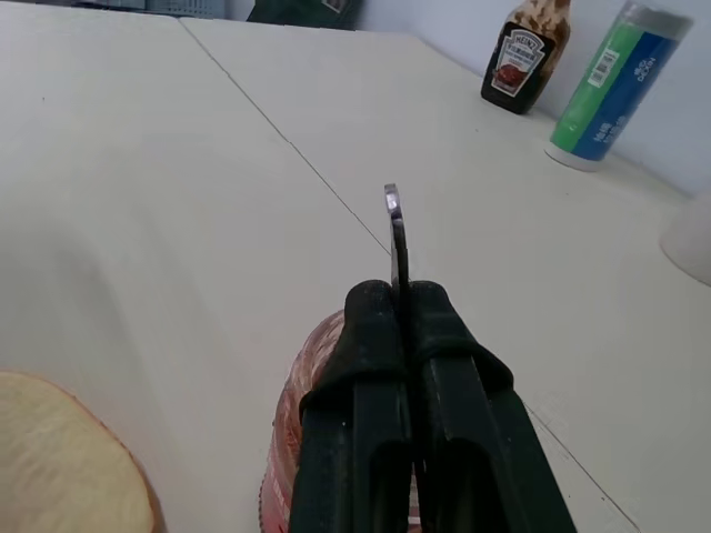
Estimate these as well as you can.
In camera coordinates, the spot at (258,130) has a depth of 0.356 m.
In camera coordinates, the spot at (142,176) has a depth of 0.273 m.
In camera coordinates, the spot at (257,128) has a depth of 0.359 m.
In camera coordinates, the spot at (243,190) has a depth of 0.286 m.
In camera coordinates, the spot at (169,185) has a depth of 0.271 m.
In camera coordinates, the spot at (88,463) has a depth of 0.138 m.
